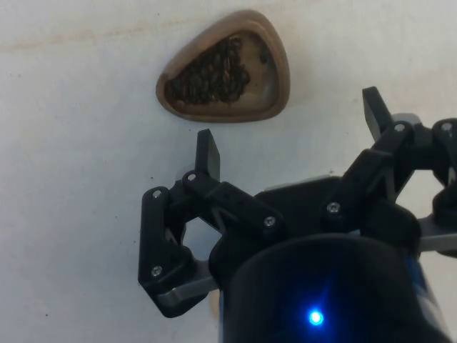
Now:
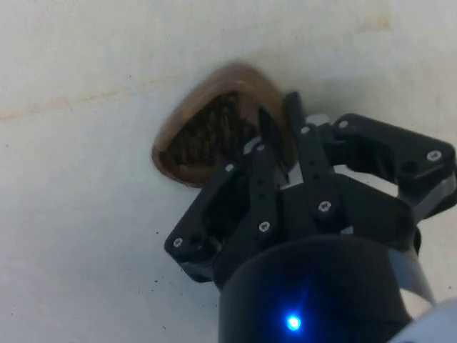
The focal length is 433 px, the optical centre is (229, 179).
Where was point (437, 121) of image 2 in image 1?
[408, 80]
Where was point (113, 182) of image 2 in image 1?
[119, 122]
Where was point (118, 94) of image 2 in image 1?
[143, 31]
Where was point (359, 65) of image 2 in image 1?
[355, 24]
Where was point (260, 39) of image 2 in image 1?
out of view
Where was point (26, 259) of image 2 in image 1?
[7, 204]
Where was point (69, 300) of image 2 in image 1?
[43, 254]
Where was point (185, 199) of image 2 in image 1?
[185, 143]
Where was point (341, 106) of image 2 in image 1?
[336, 59]
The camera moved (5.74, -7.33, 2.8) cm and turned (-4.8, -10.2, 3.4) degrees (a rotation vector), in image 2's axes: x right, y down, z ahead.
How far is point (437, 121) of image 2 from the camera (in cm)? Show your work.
In image 1: (408, 80)
Lens distortion: small
Without the rotation = (408, 80) rotated by (4.8, 10.2, -3.4) degrees = (504, 15)
Parallax in y = 15 - 121 = -106 px
Pixels from centre = 15 - 179 = -164 px
Depth = (focal length × move down - pixels from centre × move ahead) / parallax = (433 × (-7.33) - (-164) × 2.8) / (-106) = (-3173.89 - (-459.2)) / (-106) = -2714.69 / (-106) = 25.6 cm
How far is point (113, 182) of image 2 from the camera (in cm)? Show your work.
In image 1: (119, 122)
Lens distortion: small
Without the rotation = (119, 122) rotated by (4.8, 10.2, -3.4) degrees = (193, 91)
Parallax in y = 91 - 182 = -91 px
Pixels from centre = 91 - 179 = -88 px
Depth = (focal length × move down - pixels from centre × move ahead) / parallax = (433 × (-7.33) - (-88) × 2.8) / (-91) = (-3173.89 - (-246.4)) / (-91) = -2927.49 / (-91) = 32.2 cm
